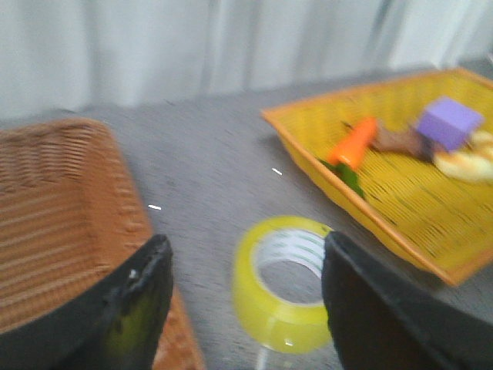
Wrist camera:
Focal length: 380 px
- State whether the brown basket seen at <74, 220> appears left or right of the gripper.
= left
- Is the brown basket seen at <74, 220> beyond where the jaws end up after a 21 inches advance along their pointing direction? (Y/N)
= N
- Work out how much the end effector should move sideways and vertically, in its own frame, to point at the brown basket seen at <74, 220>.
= 6.5 inches to the left, then 4.1 inches down
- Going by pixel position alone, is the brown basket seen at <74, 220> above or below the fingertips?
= above
